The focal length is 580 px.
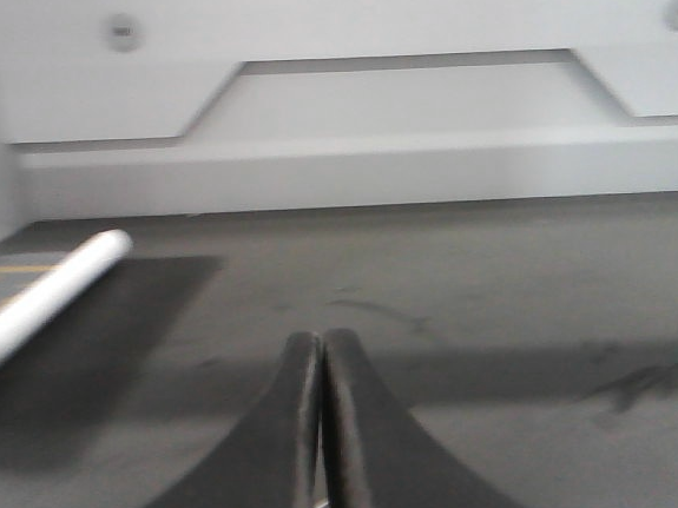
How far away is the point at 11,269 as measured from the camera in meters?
0.643

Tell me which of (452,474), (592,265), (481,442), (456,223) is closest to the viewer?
(452,474)

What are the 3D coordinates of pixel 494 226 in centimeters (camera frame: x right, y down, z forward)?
(21.7, -3.8, 82.0)

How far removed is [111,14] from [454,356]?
2.304 ft

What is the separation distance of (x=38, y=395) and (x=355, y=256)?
39.8cm

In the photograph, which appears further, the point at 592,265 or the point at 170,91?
the point at 170,91

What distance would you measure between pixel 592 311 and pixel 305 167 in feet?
1.722

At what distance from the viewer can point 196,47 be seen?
0.851 meters

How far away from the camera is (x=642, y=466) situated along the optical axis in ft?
1.105

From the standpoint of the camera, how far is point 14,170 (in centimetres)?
87.3

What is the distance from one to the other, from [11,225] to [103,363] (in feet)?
1.630

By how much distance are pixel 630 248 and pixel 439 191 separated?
1.077 ft

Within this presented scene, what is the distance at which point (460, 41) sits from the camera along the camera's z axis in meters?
0.873

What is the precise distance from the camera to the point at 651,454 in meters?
0.347

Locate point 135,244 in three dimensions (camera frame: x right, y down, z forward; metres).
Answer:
(-0.280, -0.013, 0.791)

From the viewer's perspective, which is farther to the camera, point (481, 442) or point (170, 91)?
point (170, 91)

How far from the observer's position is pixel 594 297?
57.6 centimetres

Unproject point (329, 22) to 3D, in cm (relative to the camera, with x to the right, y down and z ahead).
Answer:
(-1.4, -34.5, 85.1)

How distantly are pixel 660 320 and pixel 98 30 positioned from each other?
80.5 centimetres

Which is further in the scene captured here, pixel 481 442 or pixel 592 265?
pixel 592 265

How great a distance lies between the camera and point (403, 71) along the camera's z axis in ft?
2.939

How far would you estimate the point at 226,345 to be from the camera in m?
0.494

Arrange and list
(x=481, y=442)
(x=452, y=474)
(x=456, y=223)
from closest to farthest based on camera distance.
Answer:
(x=452, y=474) → (x=481, y=442) → (x=456, y=223)
